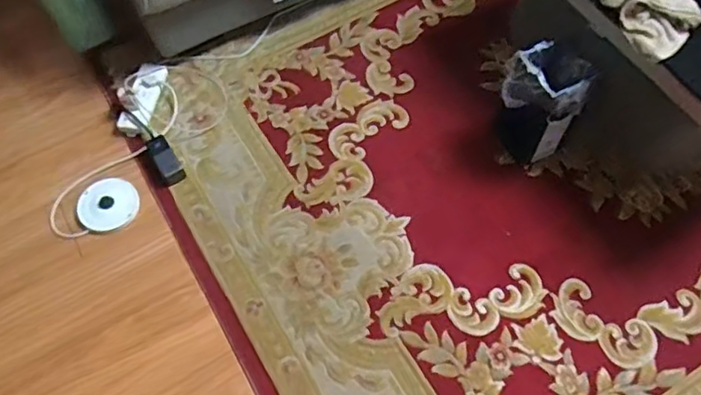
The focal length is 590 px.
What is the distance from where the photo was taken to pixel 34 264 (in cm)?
144.3

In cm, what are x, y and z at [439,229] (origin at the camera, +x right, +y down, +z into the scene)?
(21.6, 7.7, 143.5)

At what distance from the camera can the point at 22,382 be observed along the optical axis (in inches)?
51.47

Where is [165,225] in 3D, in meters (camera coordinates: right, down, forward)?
(-0.451, 0.068, 1.451)

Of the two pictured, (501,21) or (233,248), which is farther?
(501,21)

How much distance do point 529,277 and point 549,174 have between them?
0.947 feet

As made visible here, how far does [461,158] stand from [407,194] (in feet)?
0.55

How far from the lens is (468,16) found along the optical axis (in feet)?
5.73

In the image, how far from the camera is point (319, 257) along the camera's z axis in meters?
1.43

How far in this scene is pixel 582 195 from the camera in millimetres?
1469

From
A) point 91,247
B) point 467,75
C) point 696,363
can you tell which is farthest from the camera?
point 467,75

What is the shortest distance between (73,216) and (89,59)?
1.463ft

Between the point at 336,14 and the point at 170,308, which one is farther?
the point at 336,14

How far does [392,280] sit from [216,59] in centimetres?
80.7

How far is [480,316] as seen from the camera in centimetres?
134.9

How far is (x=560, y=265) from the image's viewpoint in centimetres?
139.3

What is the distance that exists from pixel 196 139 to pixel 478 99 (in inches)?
29.66

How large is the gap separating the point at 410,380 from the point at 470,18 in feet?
3.48

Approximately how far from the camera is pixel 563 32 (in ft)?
4.41

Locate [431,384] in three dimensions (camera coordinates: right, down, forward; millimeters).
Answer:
(175, 405, 1279)

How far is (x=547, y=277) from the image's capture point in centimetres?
138.6

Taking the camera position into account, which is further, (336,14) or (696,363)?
(336,14)

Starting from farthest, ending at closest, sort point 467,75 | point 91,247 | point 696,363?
point 467,75 > point 91,247 > point 696,363
